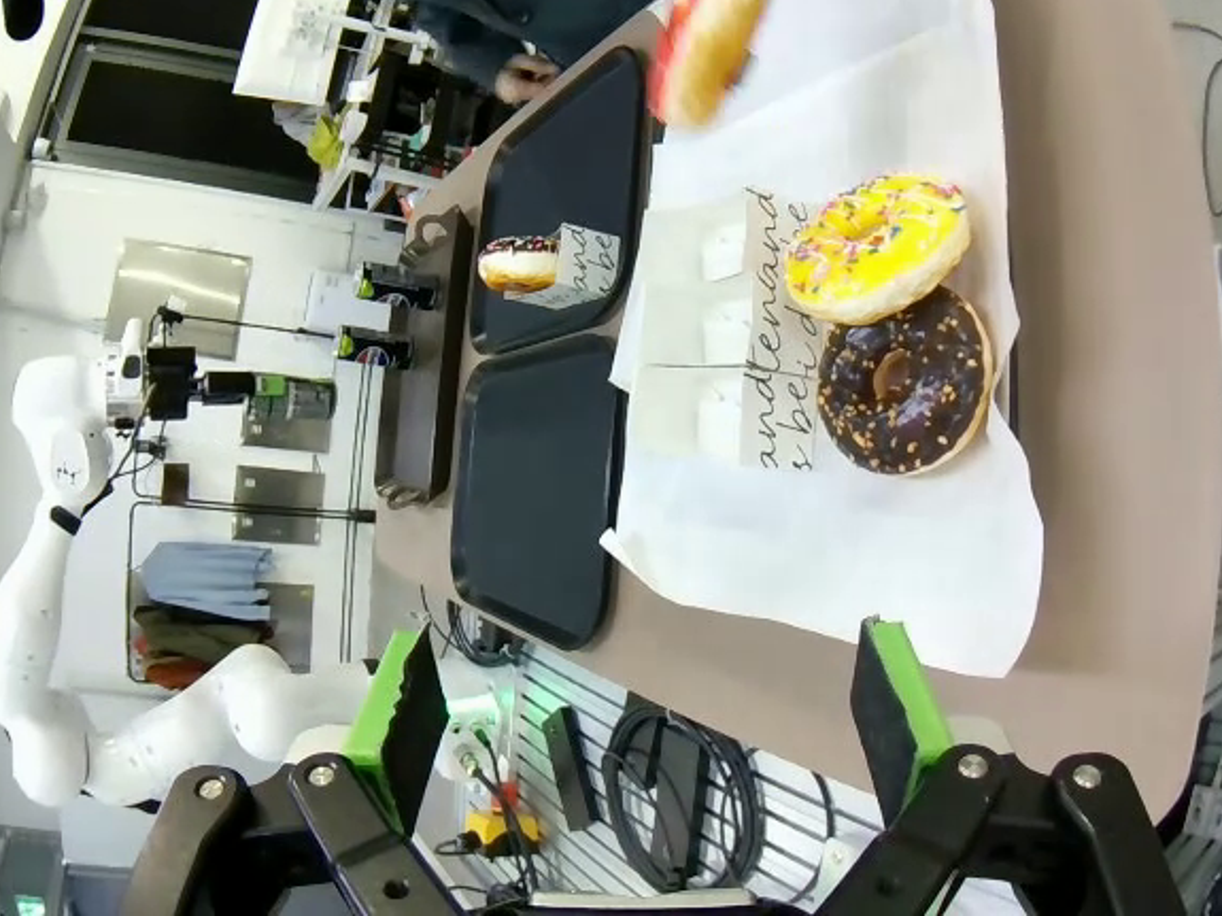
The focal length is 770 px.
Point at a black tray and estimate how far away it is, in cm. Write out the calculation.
Pixel: (540, 458)
Edge pixels: (527, 631), (545, 347)
Size in the image = √((545 − 527)² + (631 − 347)²) = 285 px
Real size ≈ 27.1 cm
Distance = focal length × real size / size in the image = 770 × 27.1 / 285 = 73.2 cm
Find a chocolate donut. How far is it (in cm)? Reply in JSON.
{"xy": [904, 394], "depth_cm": 32.7}
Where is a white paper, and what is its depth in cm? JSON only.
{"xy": [874, 77], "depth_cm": 39.4}
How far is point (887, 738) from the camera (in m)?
0.109
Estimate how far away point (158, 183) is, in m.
3.114
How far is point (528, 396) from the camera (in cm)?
75.4
